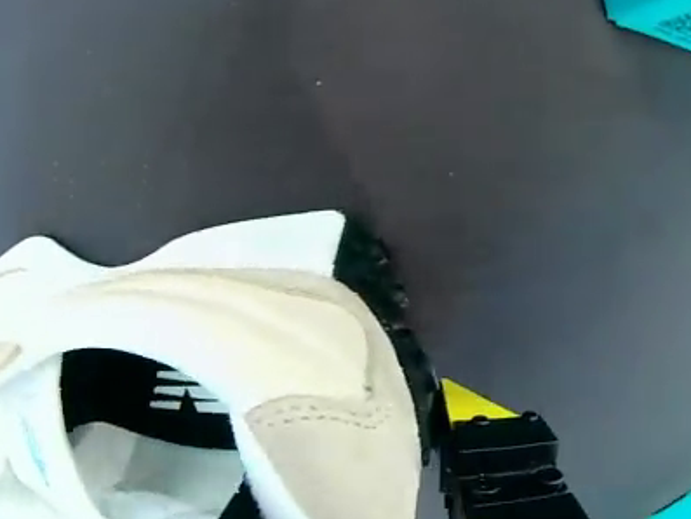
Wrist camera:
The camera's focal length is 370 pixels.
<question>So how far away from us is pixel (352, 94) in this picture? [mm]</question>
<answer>Approx. 135 mm.</answer>
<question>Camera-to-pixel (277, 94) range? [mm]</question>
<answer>Approx. 135 mm.</answer>
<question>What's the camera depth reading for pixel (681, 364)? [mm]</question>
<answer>Approx. 159 mm.</answer>
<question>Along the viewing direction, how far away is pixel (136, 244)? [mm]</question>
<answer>Approx. 150 mm.</answer>
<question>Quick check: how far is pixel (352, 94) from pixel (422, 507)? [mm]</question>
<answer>Approx. 222 mm.</answer>
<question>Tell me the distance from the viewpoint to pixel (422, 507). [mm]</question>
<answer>Approx. 180 mm.</answer>
